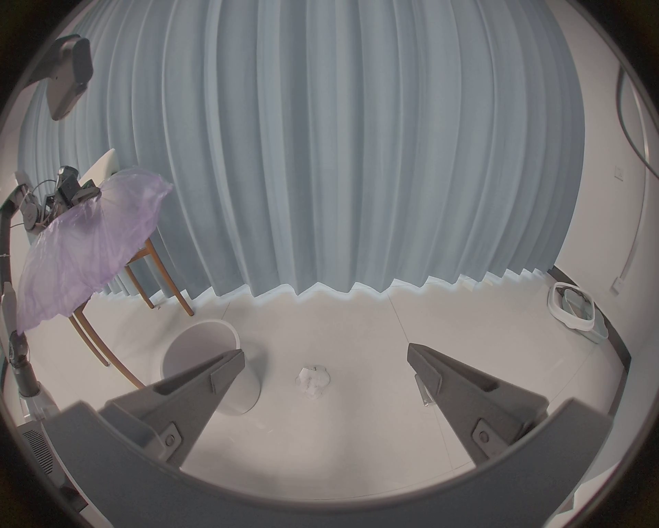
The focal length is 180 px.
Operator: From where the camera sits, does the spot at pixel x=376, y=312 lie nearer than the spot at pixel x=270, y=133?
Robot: Nope.
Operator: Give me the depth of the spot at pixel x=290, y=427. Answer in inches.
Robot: Approx. 15.4in.
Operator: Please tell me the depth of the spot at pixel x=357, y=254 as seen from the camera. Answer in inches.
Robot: Approx. 28.7in.
